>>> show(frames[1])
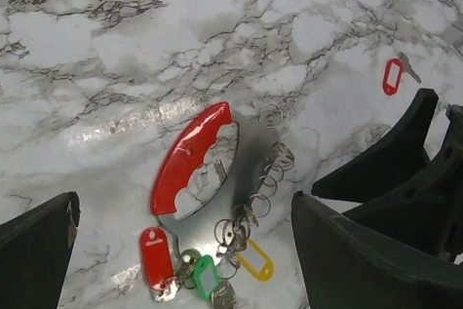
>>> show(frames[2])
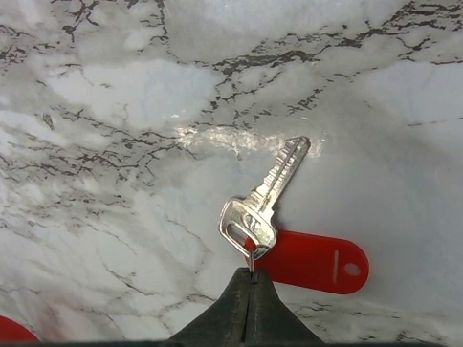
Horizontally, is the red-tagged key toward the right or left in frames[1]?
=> left
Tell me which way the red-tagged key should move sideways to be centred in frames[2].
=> left
